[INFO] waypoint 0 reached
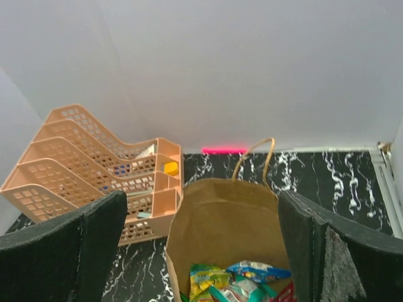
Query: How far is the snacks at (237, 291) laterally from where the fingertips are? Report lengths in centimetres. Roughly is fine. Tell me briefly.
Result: Probably 4 cm right.
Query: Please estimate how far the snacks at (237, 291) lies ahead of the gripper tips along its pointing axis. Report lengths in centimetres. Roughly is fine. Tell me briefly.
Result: Still 4 cm.
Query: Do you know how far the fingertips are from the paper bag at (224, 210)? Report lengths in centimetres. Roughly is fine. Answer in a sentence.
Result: The gap is 33 cm.
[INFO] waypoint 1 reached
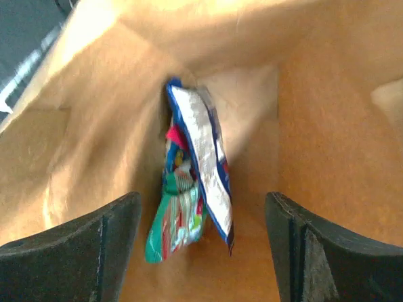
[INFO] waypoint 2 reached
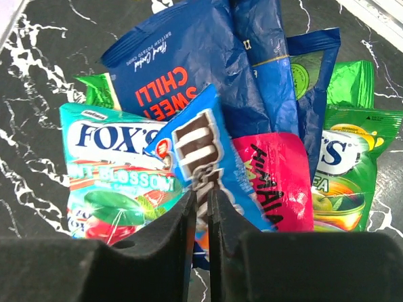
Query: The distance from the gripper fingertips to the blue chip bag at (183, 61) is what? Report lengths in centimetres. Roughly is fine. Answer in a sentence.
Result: It's 10 cm.
